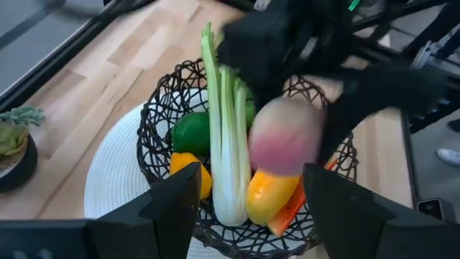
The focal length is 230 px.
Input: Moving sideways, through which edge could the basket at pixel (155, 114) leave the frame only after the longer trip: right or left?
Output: right
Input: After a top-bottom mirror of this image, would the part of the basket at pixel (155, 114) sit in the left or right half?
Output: left
